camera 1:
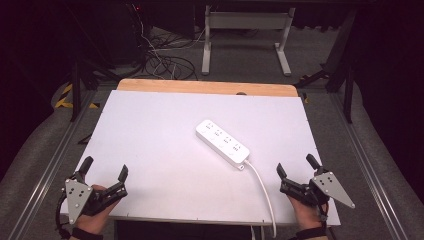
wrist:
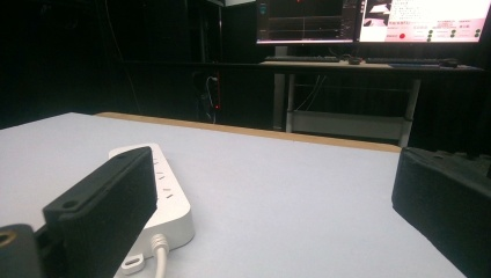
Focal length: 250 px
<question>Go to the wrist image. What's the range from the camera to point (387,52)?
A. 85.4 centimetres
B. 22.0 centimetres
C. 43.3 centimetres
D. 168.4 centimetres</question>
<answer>D.</answer>
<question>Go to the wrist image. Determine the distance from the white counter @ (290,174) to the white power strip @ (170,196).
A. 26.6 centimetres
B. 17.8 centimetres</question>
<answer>B.</answer>
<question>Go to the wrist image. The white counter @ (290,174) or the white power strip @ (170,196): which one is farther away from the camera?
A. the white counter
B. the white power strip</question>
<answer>A.</answer>
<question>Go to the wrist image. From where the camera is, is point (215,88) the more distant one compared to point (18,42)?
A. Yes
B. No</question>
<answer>A.</answer>
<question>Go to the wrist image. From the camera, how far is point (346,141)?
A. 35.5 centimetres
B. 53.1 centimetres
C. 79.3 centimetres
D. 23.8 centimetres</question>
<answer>B.</answer>
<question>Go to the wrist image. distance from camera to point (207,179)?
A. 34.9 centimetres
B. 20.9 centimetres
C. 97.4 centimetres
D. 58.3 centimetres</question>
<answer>A.</answer>
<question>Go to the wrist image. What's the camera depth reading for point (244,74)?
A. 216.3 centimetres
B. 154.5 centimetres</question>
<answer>A.</answer>
